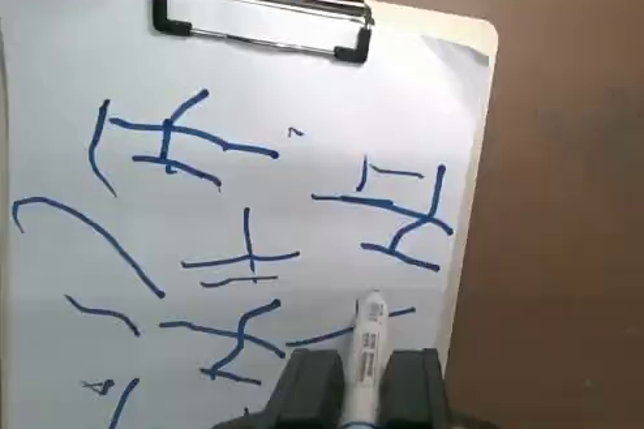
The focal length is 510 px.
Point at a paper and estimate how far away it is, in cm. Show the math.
Position in the image: (210, 193)
Endpoints: (1, 233), (466, 225)
Span in the image = √((466 − 1)² + (233 − 225)²) = 465 px
Actual span ≈ 22.2 cm
Distance from the camera = focal length × actual span ÷ span in the image = 510 × 22.2 ÷ 465 = 24.3 cm
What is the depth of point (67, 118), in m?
0.224
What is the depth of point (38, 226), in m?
0.232
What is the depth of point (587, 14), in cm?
25.4
